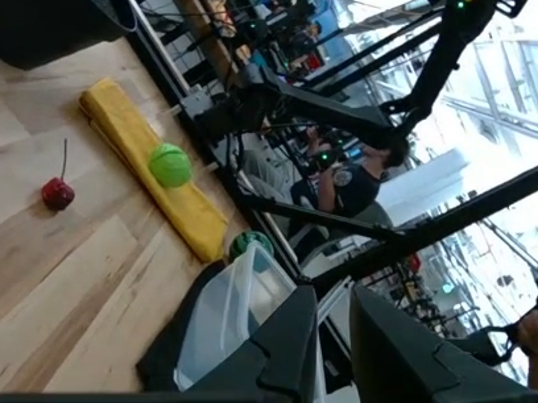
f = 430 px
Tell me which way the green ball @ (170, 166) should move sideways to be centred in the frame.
right
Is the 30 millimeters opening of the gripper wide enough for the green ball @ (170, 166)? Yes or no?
no
